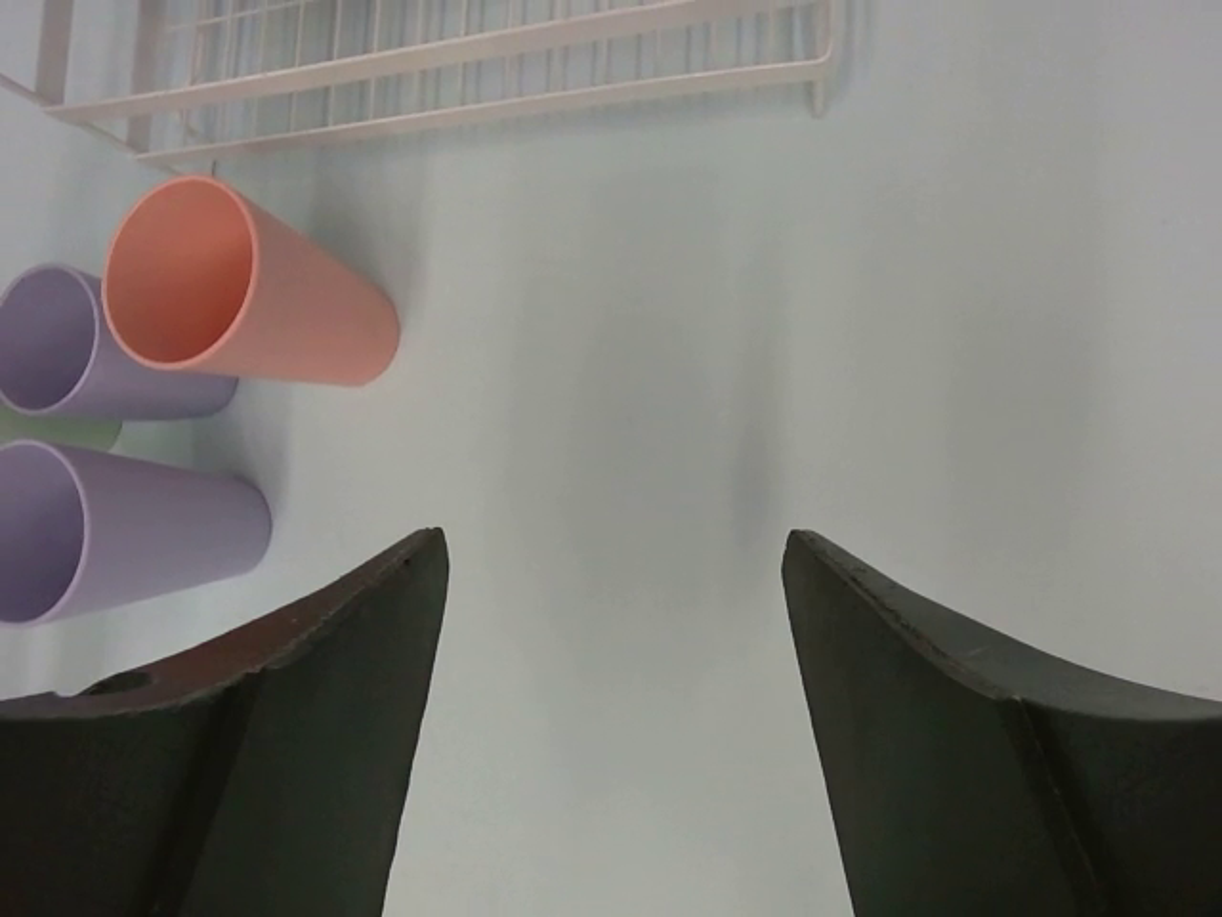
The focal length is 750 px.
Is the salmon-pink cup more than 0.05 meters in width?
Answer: Yes
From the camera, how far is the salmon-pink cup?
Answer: The salmon-pink cup sits about 0.376 meters away.
